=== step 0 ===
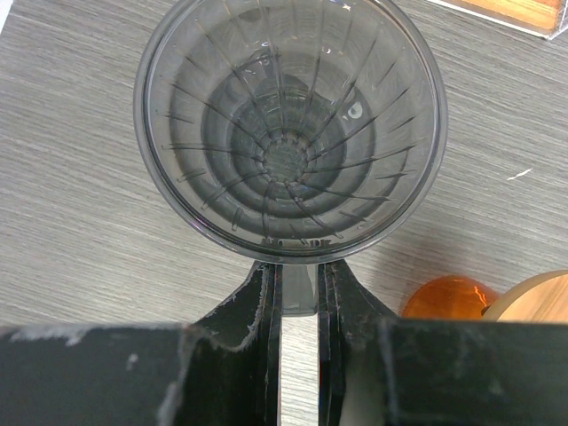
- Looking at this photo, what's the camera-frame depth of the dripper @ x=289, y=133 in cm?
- Close to 18.6 cm.
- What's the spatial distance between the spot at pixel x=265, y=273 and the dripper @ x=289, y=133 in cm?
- My estimate is 9.1 cm.
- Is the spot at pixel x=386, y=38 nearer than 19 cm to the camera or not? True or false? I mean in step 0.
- True.
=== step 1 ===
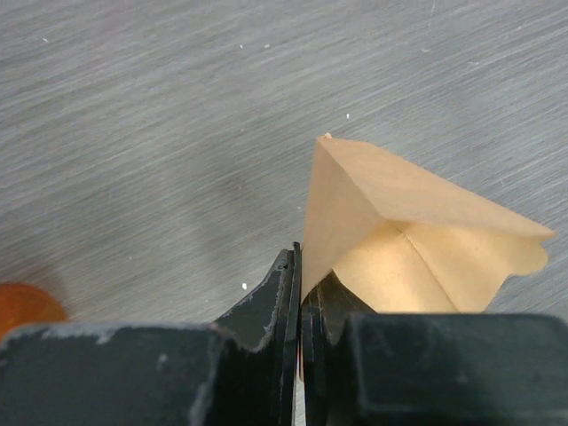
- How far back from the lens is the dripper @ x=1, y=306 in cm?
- It's about 28.1 cm away.
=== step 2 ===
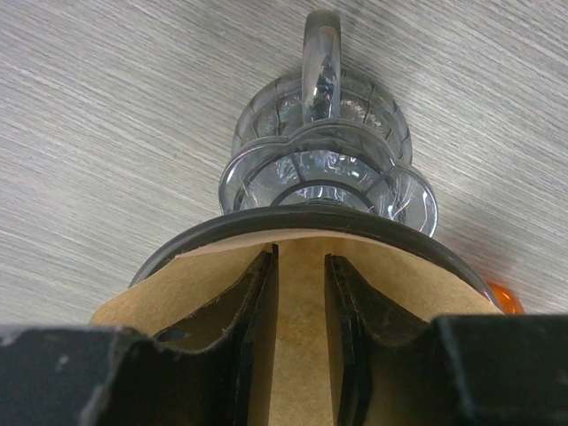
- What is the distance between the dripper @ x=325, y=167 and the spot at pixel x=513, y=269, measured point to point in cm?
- About 21.8 cm.
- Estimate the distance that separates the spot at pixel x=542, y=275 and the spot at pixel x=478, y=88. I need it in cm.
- 16.2 cm or so.
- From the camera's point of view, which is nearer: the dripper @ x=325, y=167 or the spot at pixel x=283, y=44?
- Looks like the dripper @ x=325, y=167.
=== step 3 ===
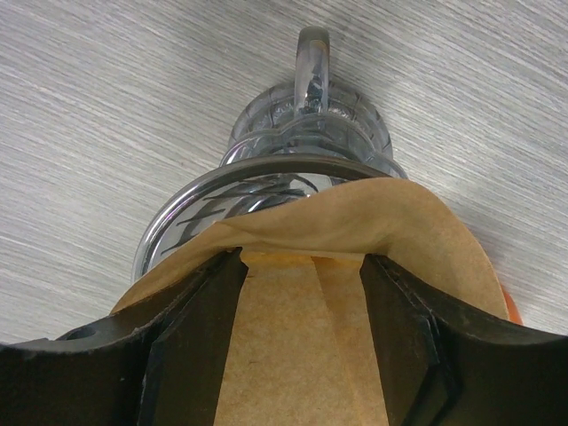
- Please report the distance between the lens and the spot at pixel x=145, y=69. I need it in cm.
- 25.9 cm or so.
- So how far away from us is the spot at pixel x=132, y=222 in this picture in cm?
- Around 31.2 cm.
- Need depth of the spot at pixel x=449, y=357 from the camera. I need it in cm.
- Looks like 6.4 cm.
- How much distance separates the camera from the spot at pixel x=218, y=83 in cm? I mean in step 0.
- 15.7 cm, roughly.
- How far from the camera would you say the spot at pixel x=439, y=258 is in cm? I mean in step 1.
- The camera is 16.6 cm from the spot at pixel x=439, y=258.
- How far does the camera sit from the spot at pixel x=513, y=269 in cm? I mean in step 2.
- About 28.4 cm.
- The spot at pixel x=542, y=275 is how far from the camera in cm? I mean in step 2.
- About 28.3 cm from the camera.
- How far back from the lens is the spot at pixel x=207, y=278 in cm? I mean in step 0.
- Estimated at 30.1 cm.
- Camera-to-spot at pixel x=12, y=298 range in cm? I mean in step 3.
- It's 35.7 cm away.
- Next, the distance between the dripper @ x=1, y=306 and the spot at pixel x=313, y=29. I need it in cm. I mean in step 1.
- Roughly 32.3 cm.
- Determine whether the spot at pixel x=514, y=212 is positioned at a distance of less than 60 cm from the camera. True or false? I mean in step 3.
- True.
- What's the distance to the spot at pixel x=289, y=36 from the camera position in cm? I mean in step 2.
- Around 22.2 cm.
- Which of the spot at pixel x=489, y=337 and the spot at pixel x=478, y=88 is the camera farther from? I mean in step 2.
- It's the spot at pixel x=478, y=88.
